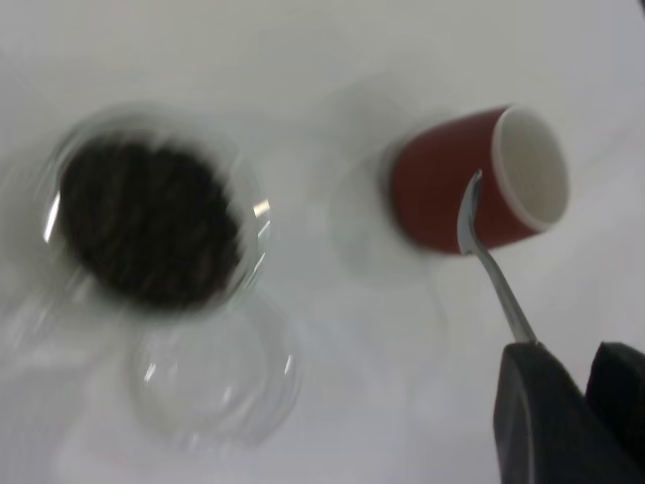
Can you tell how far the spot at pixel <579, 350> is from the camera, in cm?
54.5 centimeters
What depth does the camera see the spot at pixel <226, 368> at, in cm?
32.3 centimeters
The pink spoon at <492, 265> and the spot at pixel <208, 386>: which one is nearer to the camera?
the spot at pixel <208, 386>
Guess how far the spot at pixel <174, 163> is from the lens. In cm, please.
24.2 centimeters
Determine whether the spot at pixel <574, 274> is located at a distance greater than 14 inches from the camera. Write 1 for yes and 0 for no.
1
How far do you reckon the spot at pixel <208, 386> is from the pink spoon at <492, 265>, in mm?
259 millimeters
